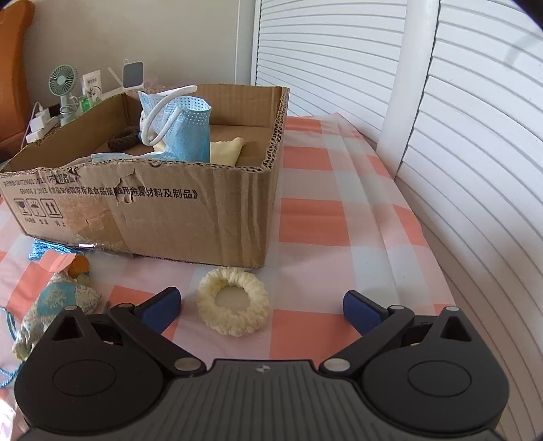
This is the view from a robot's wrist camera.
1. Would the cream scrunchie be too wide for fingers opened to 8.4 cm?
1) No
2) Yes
1
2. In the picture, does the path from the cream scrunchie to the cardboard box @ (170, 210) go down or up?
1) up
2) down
1
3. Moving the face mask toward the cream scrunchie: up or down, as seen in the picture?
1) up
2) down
2
